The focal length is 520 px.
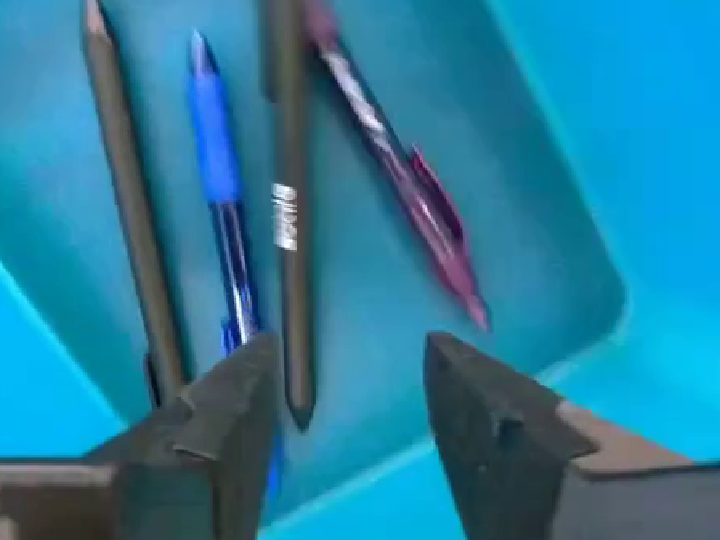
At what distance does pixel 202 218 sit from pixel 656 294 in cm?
14.1

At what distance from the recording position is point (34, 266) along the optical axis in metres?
0.15

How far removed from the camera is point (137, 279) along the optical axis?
6.04 inches

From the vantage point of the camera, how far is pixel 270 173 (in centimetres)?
15.6

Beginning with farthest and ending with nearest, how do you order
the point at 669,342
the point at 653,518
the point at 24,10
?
1. the point at 669,342
2. the point at 24,10
3. the point at 653,518

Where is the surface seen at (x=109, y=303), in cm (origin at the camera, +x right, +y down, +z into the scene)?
(-8.0, 1.1, 16.0)

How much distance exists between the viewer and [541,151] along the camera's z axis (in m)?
0.17

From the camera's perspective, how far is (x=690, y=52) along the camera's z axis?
0.11 metres

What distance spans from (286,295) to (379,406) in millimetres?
52

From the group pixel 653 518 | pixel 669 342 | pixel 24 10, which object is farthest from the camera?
pixel 669 342

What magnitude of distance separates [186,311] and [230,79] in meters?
0.07

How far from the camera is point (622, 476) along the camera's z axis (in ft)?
0.17

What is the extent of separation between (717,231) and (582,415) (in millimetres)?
84

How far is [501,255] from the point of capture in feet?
0.56

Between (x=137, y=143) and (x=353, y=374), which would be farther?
(x=353, y=374)

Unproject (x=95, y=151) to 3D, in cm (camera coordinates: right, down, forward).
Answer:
(-8.0, -3.6, 14.9)

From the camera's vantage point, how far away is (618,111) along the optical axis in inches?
5.35

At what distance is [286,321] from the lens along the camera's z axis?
164mm

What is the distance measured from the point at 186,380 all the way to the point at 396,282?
0.08m

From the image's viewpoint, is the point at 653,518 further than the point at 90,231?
No

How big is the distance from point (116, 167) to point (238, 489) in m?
0.11

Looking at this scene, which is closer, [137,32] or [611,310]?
[137,32]

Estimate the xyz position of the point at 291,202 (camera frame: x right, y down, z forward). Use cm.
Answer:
(-2.1, -2.0, 15.4)
